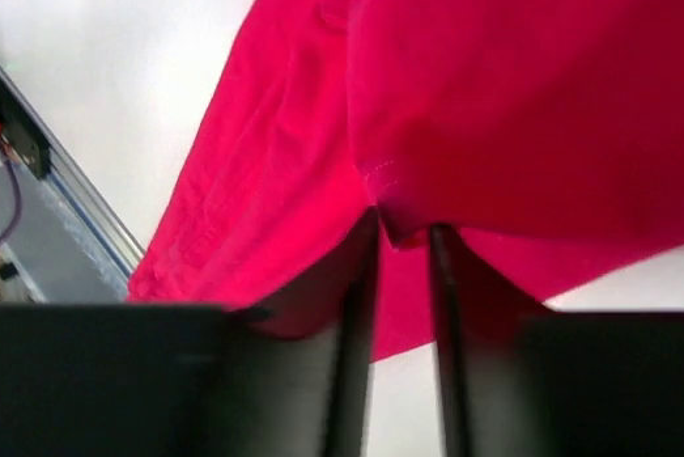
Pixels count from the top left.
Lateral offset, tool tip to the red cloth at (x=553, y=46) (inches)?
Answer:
I'd say 1.6 inches to the right.
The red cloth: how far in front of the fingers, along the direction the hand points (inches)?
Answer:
Roughly 1.0 inches ahead of the tips.
